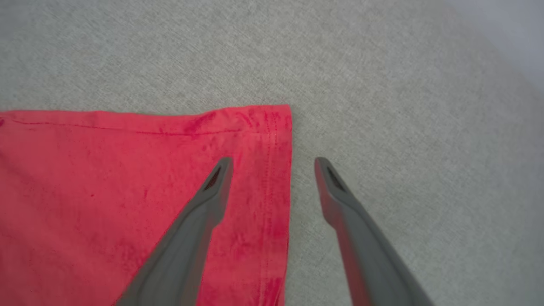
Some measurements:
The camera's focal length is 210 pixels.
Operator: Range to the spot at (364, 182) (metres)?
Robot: I'd say 0.158 metres.
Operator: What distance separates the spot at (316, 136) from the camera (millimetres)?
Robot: The spot at (316, 136) sits about 154 millimetres away.
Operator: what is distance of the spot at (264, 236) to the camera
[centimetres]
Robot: It's roughly 15.2 centimetres from the lens.
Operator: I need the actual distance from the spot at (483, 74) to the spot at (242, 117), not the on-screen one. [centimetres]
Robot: Estimated: 22.0 centimetres.
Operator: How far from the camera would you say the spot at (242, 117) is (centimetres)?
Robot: It's 14.9 centimetres away.
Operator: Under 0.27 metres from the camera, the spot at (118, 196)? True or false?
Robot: True
